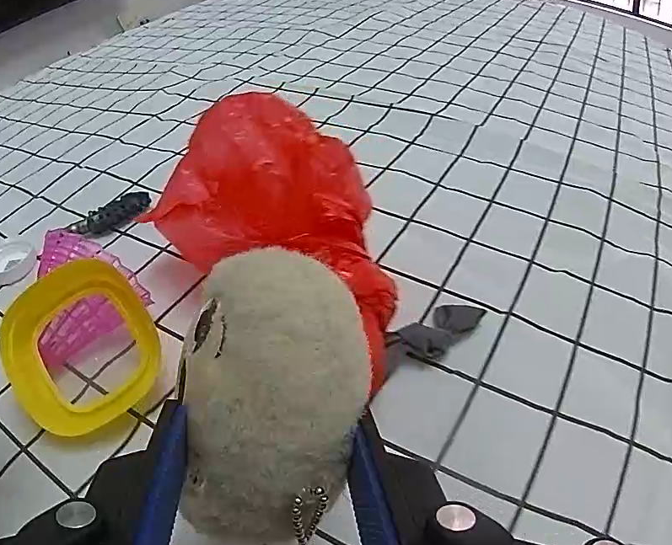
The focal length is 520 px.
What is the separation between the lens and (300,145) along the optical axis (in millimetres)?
209

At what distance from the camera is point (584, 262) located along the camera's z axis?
0.925 feet

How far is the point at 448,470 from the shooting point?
0.630 ft

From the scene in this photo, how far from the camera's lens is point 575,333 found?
0.242 m

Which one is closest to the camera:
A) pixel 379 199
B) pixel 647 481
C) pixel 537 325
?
pixel 647 481

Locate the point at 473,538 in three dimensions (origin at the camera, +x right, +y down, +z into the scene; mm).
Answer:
(23, 41, 71)

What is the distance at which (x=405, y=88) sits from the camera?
473 millimetres

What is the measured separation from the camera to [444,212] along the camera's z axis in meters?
0.319

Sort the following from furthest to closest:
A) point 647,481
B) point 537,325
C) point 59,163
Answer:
1. point 59,163
2. point 537,325
3. point 647,481

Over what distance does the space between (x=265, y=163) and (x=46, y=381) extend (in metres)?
0.139

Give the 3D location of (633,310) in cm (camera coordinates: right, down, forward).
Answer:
(16.6, 1.8, 25.2)

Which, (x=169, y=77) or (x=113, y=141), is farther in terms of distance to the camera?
(x=169, y=77)

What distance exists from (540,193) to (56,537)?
1.121 ft

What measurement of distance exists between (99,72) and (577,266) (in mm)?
594

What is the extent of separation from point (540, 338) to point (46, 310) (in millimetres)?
237

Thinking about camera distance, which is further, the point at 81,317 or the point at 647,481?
the point at 81,317

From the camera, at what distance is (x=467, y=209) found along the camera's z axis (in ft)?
1.054

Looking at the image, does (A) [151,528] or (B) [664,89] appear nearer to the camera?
(A) [151,528]

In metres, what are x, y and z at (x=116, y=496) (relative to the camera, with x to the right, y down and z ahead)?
(-0.036, 0.038, 0.076)

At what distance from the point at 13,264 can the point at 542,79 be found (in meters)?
0.523

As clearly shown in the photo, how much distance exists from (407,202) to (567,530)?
218 mm

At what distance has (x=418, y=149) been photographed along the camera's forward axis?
0.380 m

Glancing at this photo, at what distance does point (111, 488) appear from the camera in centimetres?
7.8
